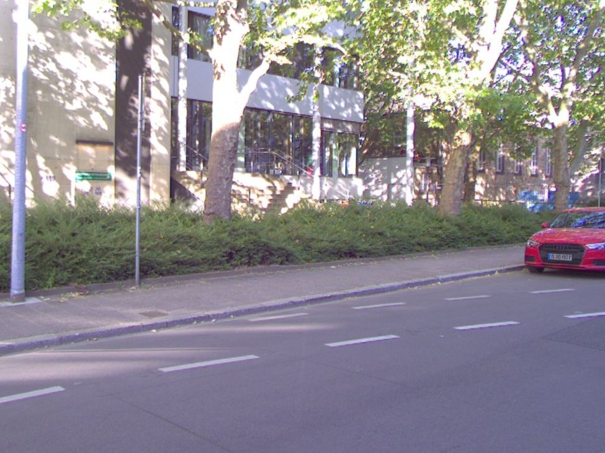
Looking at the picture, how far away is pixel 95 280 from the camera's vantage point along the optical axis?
8.98 metres

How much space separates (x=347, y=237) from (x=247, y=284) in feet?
13.9

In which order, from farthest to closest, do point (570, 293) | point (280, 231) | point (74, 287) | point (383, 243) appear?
point (383, 243) > point (280, 231) > point (570, 293) > point (74, 287)

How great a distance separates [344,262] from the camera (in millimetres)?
13414

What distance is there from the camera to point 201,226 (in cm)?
1131

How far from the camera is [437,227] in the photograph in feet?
55.5

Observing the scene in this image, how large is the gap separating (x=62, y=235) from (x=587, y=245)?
33.8 ft

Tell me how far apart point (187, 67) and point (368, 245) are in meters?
10.5

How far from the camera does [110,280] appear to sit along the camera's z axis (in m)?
9.15

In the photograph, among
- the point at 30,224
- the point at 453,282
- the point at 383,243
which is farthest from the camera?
the point at 383,243

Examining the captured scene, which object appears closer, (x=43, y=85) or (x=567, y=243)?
(x=567, y=243)

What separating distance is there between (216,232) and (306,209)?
4.07 meters

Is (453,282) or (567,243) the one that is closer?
(453,282)

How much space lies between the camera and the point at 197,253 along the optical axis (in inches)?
415

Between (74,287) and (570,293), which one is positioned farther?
(570,293)

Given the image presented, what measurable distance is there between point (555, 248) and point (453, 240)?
11.7ft

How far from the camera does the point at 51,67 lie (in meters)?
16.3

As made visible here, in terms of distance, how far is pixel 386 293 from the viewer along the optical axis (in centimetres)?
1059

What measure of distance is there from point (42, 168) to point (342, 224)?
8.41 meters

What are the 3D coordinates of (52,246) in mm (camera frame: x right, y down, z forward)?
(-3787, 313, 8920)

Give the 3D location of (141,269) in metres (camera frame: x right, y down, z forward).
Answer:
(-2.59, 0.68, 9.70)

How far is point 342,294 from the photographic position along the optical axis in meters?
10.2

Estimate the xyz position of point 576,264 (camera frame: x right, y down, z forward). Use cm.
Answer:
(542, 72, 1366)
